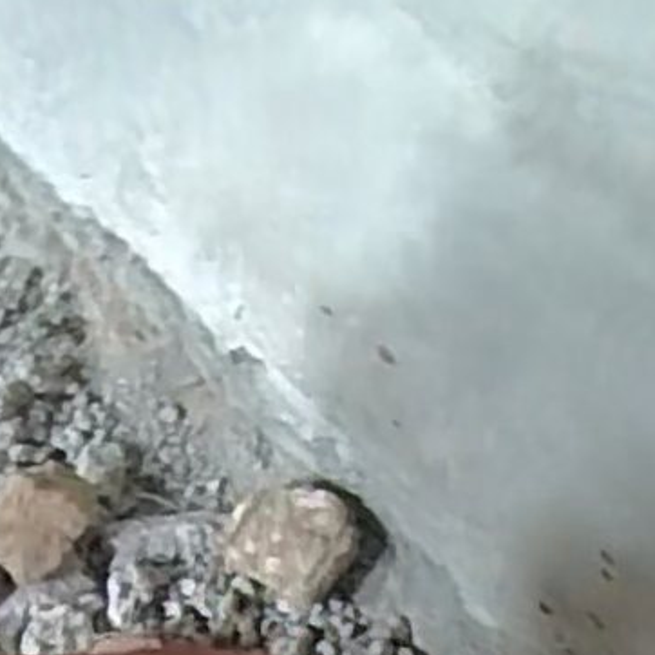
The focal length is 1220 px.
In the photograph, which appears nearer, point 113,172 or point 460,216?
point 460,216

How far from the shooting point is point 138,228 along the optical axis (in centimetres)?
87.7

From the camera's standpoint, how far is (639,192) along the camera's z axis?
0.495 m

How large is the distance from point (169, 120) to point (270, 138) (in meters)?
0.105

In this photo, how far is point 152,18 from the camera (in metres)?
0.767

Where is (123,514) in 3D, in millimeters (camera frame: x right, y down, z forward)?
(-144, 133, 849)

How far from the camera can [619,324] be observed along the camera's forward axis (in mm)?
534

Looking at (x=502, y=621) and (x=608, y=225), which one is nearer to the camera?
(x=608, y=225)

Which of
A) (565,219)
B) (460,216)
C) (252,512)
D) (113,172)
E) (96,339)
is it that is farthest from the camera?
(96,339)

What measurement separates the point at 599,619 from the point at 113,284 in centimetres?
53.0

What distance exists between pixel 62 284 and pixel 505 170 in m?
0.547

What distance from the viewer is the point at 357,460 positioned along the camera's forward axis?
2.426ft

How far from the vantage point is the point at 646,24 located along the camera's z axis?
46.3 centimetres

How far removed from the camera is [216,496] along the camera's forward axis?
33.52 inches

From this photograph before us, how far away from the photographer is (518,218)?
55.8cm

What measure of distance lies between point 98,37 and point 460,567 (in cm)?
43.1

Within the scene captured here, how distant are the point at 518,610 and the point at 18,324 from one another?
504 mm

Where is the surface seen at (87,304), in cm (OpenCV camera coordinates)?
(-19.9, -1.9, 100.1)

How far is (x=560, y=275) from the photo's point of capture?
1.803 ft

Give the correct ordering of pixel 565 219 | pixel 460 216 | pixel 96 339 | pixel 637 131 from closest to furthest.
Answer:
1. pixel 637 131
2. pixel 565 219
3. pixel 460 216
4. pixel 96 339

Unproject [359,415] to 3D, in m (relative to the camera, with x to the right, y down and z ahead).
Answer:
(0.018, 0.051, 0.712)

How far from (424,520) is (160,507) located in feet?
0.730
